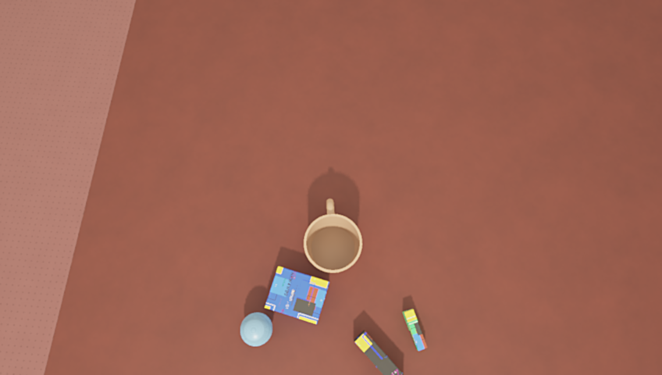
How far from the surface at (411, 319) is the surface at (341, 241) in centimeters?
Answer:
15
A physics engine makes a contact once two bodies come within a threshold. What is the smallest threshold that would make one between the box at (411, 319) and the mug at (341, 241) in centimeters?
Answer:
10
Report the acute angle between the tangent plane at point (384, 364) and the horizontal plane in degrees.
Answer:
0
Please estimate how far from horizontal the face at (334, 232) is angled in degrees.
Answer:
0
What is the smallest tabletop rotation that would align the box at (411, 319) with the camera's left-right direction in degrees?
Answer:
71
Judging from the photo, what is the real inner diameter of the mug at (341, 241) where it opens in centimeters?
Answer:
7
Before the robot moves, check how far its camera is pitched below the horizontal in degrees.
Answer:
74
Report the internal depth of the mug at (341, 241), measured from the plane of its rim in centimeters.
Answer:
6
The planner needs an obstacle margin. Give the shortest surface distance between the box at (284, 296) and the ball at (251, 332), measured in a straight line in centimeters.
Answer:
1
